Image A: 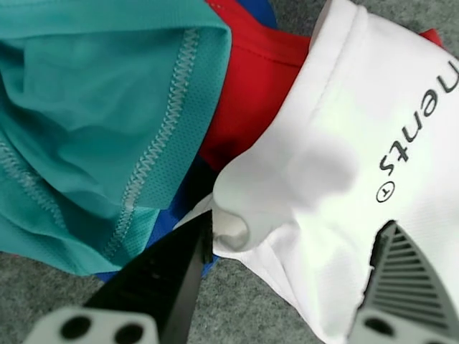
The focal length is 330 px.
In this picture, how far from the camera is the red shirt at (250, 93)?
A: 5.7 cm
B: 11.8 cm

B

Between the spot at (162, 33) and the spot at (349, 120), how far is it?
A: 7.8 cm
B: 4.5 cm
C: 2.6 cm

A

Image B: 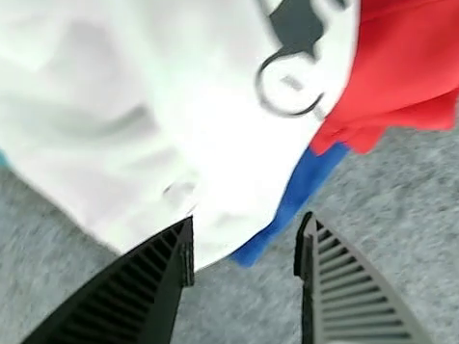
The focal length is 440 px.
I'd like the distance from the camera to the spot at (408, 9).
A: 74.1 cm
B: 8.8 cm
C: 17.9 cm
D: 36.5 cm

C

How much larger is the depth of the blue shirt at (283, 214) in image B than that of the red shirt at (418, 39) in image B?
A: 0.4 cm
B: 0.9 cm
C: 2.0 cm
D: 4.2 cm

D

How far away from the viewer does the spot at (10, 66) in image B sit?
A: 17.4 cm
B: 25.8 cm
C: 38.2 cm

A

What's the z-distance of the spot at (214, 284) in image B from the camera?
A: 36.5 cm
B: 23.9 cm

B

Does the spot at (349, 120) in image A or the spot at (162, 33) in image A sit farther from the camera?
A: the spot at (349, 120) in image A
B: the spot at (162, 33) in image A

A

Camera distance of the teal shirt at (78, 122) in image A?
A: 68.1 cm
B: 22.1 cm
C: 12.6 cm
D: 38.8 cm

C

